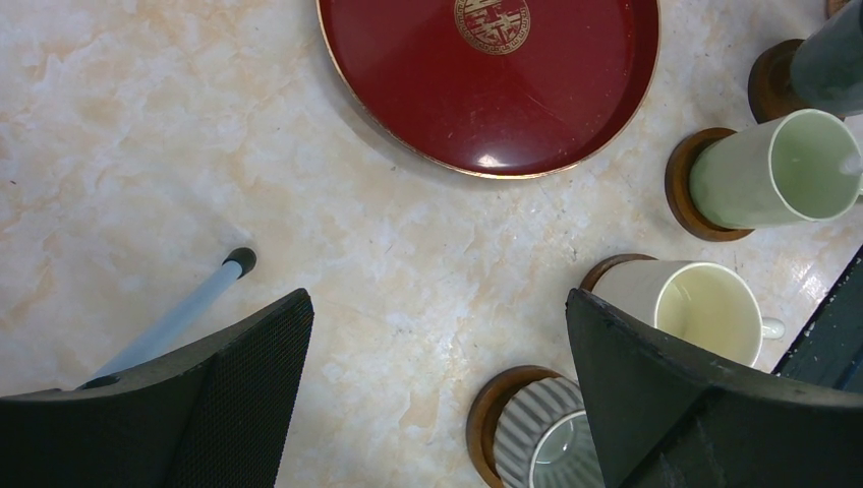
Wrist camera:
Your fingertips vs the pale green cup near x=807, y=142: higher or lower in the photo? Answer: The fingertips are lower in the photo.
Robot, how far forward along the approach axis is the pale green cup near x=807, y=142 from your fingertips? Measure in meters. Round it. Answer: Ignoring sideways offset, the pale green cup near x=807, y=142 is ahead of the fingertips along the tool axis by 0.21 meters.
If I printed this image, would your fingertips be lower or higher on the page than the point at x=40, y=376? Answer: The fingertips are higher in the image.
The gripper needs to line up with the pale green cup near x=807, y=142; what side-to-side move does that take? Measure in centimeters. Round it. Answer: The side-to-side move that centers the gripper on the pale green cup near x=807, y=142 is 30 centimeters right.
